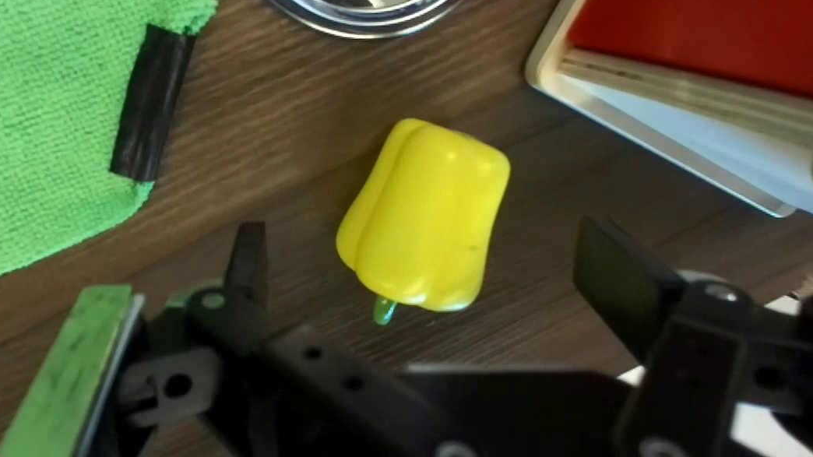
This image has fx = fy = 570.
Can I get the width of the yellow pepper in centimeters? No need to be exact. 5
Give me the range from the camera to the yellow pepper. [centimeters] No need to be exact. 17
